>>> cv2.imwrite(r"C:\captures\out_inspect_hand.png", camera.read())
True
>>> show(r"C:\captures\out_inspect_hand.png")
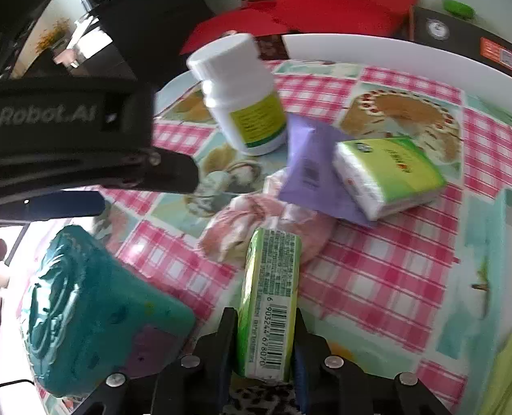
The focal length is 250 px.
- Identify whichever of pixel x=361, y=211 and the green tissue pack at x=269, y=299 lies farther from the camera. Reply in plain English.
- Pixel x=361, y=211 is the more distant one.
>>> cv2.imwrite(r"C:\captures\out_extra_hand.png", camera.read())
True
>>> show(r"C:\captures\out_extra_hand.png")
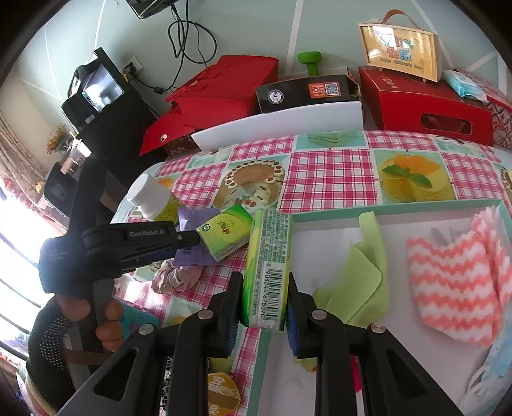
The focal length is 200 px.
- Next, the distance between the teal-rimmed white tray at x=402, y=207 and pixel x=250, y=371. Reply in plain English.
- Around 8.5 inches, point to point.
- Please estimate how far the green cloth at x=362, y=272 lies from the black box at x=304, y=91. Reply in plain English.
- About 12.8 inches apart.
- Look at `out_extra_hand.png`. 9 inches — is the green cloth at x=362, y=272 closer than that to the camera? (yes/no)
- Yes.
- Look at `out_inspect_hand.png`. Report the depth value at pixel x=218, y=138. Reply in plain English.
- Estimated at 10.0 inches.
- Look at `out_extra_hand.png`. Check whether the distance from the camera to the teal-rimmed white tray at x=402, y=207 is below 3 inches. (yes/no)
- No.
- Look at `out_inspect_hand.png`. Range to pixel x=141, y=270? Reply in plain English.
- The camera is 7.3 inches from pixel x=141, y=270.
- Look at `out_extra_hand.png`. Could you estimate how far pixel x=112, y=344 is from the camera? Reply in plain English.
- Roughly 4.0 inches.
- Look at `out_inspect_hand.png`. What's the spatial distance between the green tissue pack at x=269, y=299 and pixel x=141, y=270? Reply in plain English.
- Somewhere around 5.5 inches.
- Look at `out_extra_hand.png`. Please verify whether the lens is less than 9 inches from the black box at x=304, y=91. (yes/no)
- No.
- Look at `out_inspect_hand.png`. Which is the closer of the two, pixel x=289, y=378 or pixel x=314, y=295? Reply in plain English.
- Pretty sure it's pixel x=289, y=378.
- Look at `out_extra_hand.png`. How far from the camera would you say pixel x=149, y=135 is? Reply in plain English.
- That's 22.7 inches.
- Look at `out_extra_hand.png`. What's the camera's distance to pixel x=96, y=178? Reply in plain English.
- Looks like 4.7 inches.
